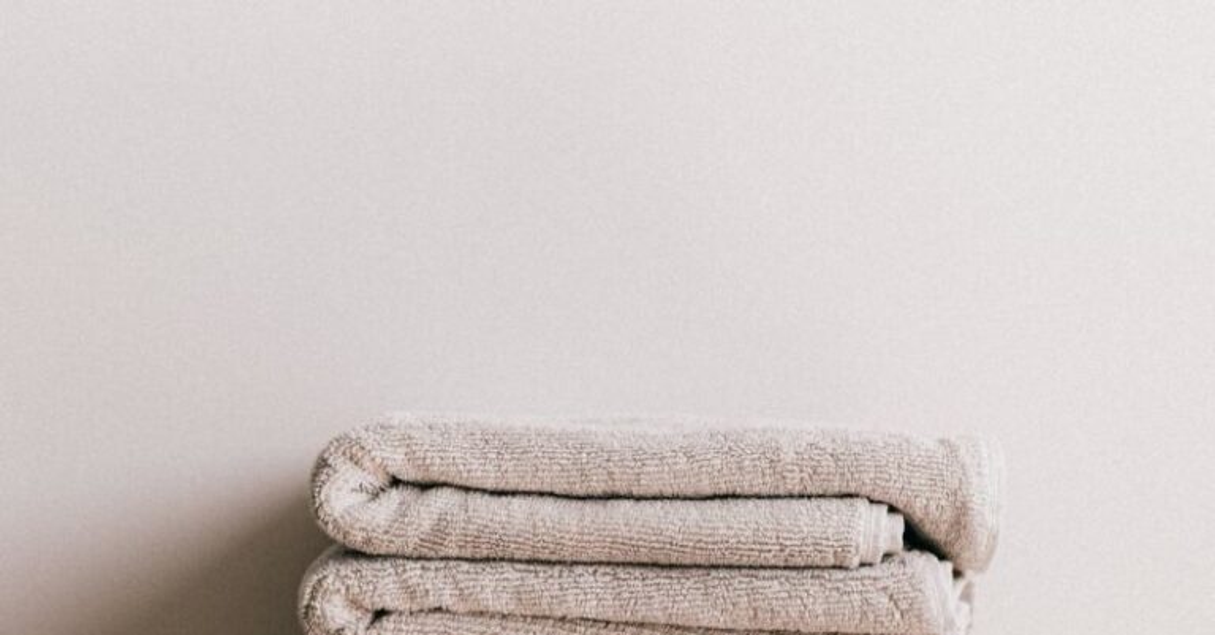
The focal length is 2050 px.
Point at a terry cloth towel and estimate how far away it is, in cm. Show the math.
Location: (655, 491)
Opposite edges: (314, 486), (997, 501)
Size in the image = sqrt((997 - 314)**2 + (501 - 486)**2) = 683 px
Real size ~ 30.0 cm
Depth = focal length * real size / size in the image = 2050 * 30.0 / 683 = 90.0 cm
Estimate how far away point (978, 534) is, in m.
0.91
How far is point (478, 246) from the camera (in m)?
1.12
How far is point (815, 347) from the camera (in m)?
1.10
